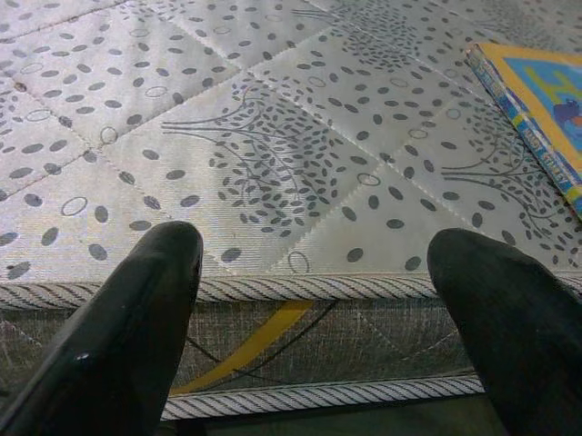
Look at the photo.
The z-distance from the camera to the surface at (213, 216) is 12.2 cm.
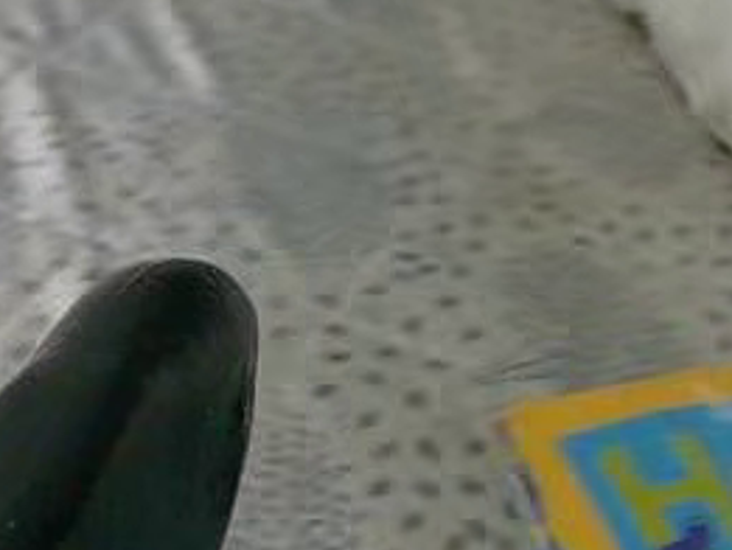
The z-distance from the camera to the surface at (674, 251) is 33.2 cm.
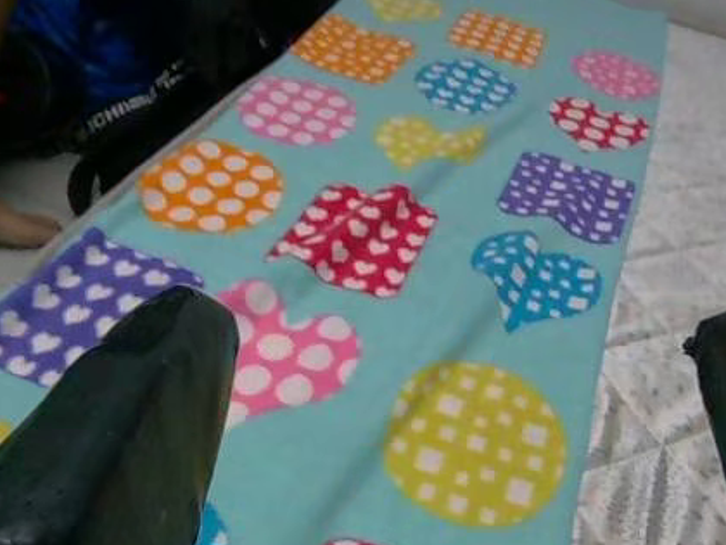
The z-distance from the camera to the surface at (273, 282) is 39.3 cm.
